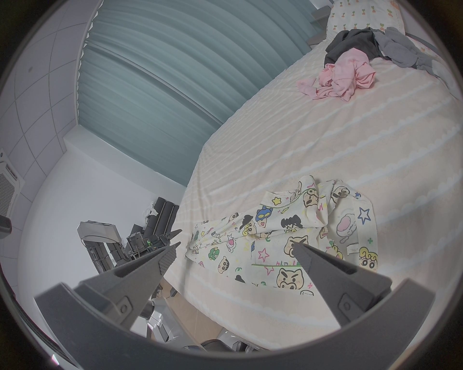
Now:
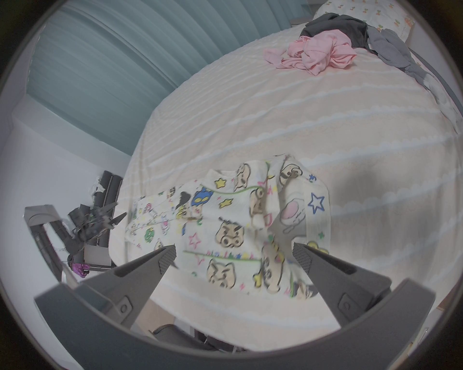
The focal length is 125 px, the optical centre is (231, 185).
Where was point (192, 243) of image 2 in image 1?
[261, 257]
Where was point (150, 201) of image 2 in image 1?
[213, 226]
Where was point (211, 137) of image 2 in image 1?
[269, 168]
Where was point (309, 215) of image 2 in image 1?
[359, 226]
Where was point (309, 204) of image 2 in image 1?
[359, 217]
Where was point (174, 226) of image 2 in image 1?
[241, 244]
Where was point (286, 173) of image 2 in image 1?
[337, 193]
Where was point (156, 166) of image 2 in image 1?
[217, 194]
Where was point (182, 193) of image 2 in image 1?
[246, 216]
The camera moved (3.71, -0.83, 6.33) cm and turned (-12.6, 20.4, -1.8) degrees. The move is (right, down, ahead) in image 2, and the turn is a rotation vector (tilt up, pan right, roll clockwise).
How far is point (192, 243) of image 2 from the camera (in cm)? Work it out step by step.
In image 1: (261, 257)
Lens distortion: too large to triangulate
Depth ≈ 20.2 cm
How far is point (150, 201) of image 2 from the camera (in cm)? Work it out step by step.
In image 1: (213, 226)
Lens distortion: too large to triangulate
Depth ≈ 36.1 cm
